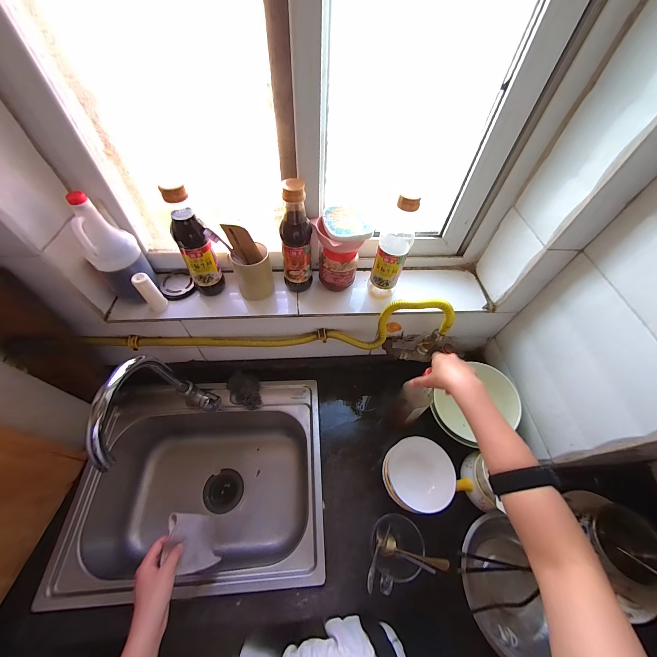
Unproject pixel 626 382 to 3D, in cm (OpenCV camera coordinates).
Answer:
(49.2, 8.9, 46.9)

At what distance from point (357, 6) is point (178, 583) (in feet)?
3.347

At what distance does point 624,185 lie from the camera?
42.4 centimetres

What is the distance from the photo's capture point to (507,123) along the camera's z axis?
47.6cm

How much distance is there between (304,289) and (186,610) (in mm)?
649

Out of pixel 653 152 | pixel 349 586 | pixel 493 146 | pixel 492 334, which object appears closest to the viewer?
pixel 653 152

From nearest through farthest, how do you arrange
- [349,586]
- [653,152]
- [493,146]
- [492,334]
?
[653,152]
[493,146]
[349,586]
[492,334]

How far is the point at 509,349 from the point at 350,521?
22.23 inches

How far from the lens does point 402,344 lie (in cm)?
76.9

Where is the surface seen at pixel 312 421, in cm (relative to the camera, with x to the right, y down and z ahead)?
(-4.1, 24.6, 74.9)

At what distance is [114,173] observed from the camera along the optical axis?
1.681 feet

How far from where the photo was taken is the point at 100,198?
510mm

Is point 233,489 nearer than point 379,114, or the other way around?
point 379,114

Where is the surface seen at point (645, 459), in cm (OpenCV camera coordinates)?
(77.6, 32.1, 69.7)

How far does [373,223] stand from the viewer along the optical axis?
2.216 feet

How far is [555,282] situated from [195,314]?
770 millimetres

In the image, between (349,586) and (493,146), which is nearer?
(493,146)

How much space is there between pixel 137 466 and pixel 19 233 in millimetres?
622

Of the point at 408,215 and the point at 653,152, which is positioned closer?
the point at 653,152

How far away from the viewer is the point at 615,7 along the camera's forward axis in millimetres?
368

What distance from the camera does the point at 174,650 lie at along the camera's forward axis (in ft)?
1.670

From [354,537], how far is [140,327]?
26.49 inches

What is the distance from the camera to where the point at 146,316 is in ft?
2.052
